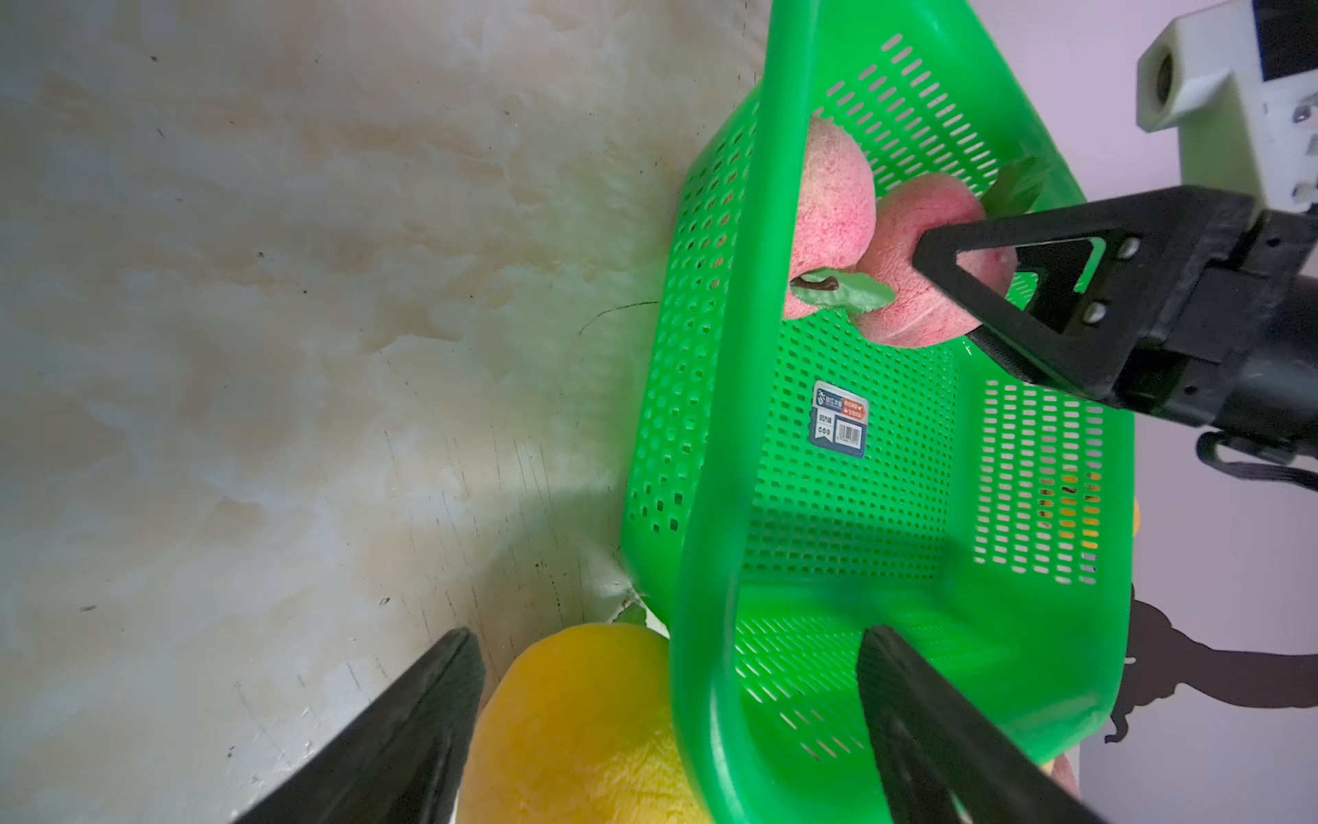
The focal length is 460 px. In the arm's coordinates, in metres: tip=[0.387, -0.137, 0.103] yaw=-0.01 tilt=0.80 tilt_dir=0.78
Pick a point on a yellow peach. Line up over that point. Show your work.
Yellow peach: at (578, 727)
Where the gripper would land: (652, 651)
Gap right in the image ≈ -0.002 m
Gap up in the image ≈ -0.028 m
Image right, in the arm's axes = (cos(yaw), sin(yaw)) = (cos(-0.01), sin(-0.01)) = (1.000, -0.010)
Image up, in the arm's axes = (-sin(yaw), cos(yaw)) = (0.010, 1.000)
Move = gap right × image right + gap up × image up = -0.002 × (1.000, -0.010) + (-0.028) × (0.010, 1.000) = (-0.002, -0.028) m
New position = tip + move = (0.387, -0.137) + (-0.002, -0.028) = (0.385, -0.165) m
Length of the move = √((-0.002)² + (-0.028)²) = 0.028 m
Lined up before the move (within 0.02 m)? 0.028 ≥ 0.02, so no
